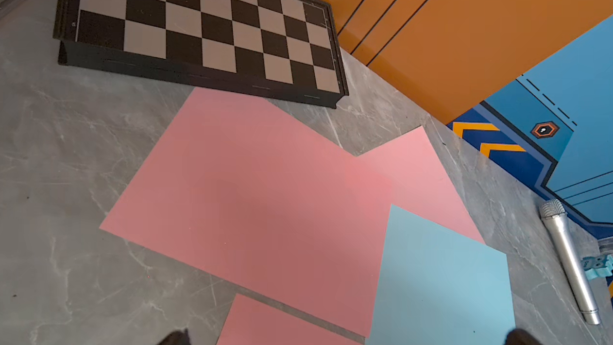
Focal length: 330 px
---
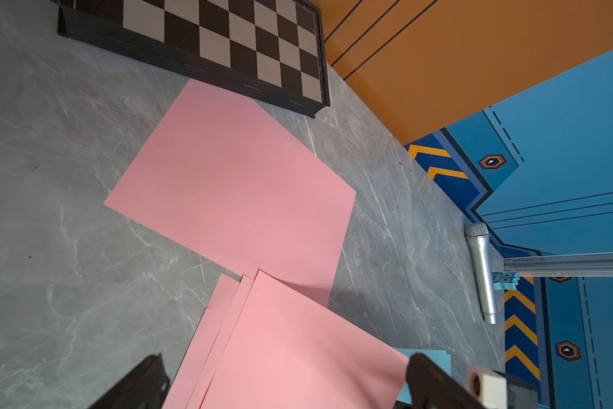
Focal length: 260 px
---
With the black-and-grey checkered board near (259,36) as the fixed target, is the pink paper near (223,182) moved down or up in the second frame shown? up
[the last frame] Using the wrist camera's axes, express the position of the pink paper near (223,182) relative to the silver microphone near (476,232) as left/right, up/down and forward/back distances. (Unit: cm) 55 centimetres left, then 7 centimetres up, then 32 centimetres back
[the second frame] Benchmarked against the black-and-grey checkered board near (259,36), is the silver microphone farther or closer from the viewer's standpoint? farther
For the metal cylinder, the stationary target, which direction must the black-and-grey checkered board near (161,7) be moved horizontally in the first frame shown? right
